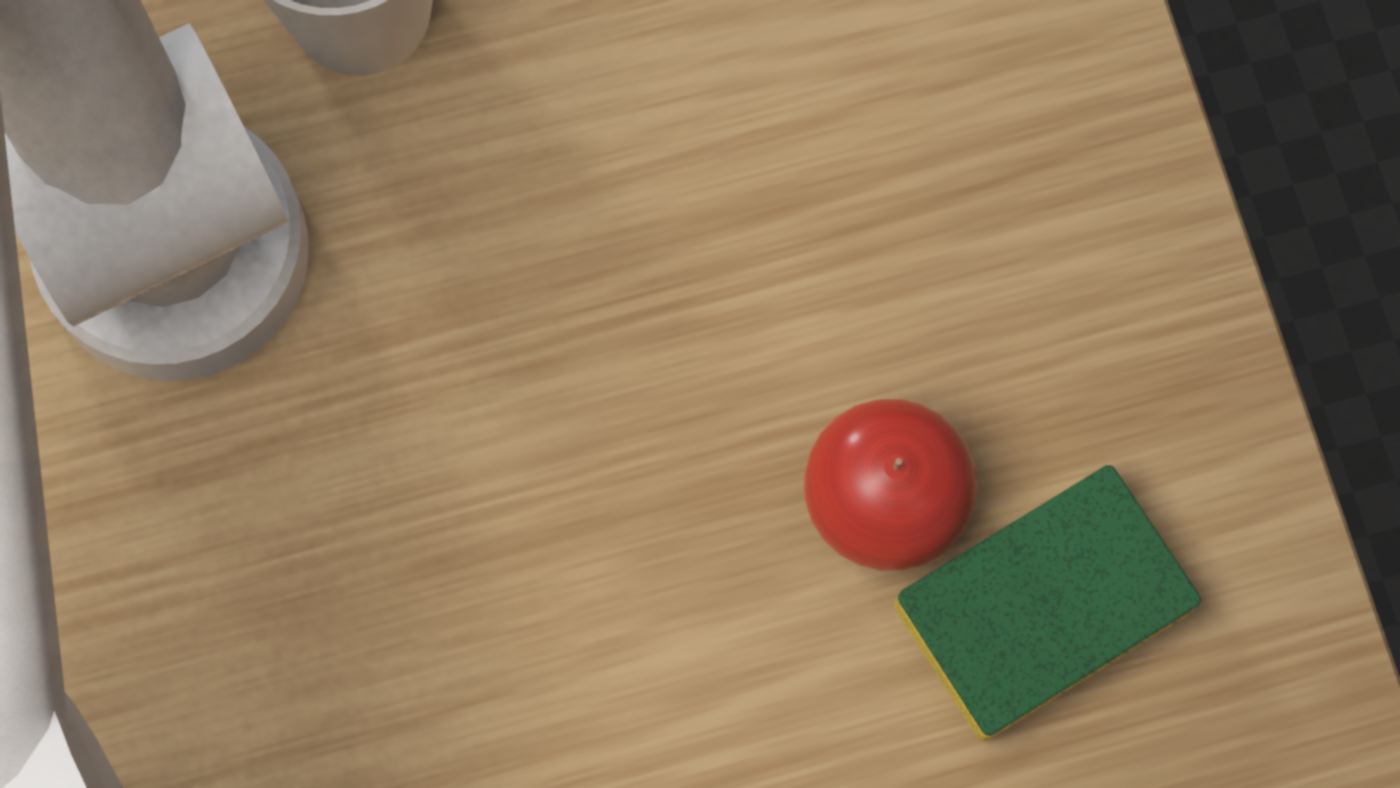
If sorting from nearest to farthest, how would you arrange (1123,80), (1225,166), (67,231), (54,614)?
(54,614)
(67,231)
(1123,80)
(1225,166)

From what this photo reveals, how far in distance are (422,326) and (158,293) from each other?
115 mm

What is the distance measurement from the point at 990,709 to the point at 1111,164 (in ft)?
0.81

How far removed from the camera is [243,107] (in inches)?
46.55

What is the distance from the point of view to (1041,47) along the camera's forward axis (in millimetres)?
1194

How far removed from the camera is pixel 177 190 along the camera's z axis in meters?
1.03

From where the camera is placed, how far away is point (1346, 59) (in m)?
2.03

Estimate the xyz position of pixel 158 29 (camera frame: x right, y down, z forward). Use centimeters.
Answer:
(-23.5, -15.8, 119.1)

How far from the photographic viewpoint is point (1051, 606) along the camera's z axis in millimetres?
1109

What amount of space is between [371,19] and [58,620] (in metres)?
0.28

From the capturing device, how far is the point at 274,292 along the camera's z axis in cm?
112.7

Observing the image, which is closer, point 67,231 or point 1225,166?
point 67,231

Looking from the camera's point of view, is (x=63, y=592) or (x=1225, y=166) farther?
(x=1225, y=166)

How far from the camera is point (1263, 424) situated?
1.15 meters

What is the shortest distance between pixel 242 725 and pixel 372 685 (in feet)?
0.18

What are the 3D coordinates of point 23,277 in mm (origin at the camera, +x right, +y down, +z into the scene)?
(-287, -49, 1162)

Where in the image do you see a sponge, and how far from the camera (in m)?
[1046,602], 1.109 m

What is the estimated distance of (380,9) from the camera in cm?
109.4
